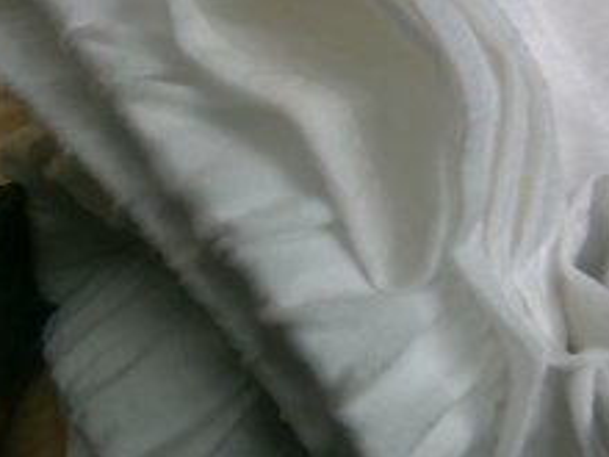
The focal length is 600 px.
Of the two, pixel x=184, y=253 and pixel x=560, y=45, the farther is pixel x=560, y=45.
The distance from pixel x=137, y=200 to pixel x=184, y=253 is 8 millimeters.
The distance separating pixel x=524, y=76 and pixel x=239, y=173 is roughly 37 millimeters.
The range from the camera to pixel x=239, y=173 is 66 millimeters.
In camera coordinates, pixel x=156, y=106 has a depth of 65 millimeters.
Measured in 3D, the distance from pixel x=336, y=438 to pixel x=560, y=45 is 95 millimeters.
